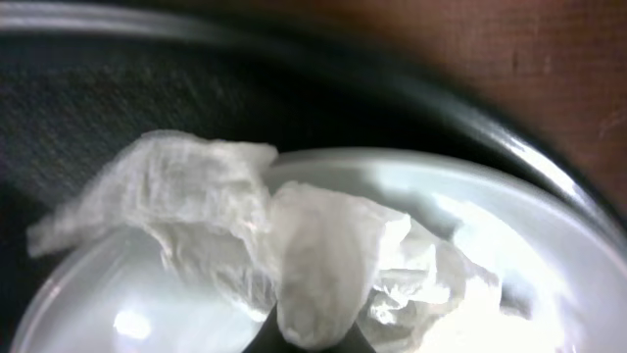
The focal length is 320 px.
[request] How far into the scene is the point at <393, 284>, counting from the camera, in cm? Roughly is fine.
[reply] 10
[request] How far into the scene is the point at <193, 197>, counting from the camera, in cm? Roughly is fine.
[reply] 8
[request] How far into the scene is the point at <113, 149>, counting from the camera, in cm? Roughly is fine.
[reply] 8
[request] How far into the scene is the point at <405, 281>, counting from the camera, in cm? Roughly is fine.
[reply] 10
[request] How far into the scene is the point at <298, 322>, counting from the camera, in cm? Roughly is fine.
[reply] 7
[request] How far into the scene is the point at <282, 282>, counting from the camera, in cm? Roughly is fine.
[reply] 8
